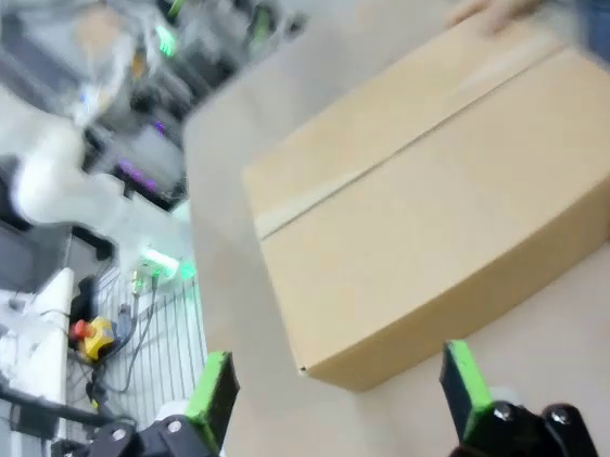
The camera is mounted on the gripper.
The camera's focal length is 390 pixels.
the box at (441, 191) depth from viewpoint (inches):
11.1
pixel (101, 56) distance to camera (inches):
77.0
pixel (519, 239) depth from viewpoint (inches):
9.0
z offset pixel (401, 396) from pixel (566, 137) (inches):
3.1
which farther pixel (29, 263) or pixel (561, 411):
pixel (29, 263)
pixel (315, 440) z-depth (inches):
13.3
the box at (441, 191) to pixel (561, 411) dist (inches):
8.5
